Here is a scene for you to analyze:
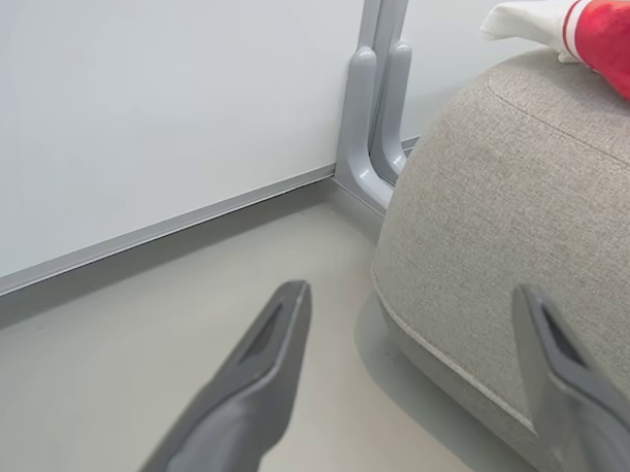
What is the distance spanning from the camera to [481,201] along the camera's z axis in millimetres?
346

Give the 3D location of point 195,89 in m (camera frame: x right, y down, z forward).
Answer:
(-0.110, -0.139, 0.511)

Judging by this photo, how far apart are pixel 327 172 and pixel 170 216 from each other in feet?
0.746

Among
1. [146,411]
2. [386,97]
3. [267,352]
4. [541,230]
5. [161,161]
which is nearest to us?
[267,352]

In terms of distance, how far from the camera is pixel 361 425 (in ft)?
1.595

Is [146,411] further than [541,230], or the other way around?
[146,411]

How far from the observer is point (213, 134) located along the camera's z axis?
0.555 metres

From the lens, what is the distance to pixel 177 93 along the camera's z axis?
19.77 inches

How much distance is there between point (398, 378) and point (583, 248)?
0.289 m

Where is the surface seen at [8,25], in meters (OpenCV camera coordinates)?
(-0.210, -0.146, 0.387)

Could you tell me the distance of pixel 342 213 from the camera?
745 mm

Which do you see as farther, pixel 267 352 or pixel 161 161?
pixel 161 161

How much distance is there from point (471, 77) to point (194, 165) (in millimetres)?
499

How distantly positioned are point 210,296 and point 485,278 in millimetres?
343

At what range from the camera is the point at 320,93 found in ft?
2.044

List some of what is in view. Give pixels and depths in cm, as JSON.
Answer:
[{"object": "grey post", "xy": [382, 70], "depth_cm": 66.6}]

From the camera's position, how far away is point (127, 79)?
0.463 meters

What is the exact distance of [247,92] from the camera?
553mm
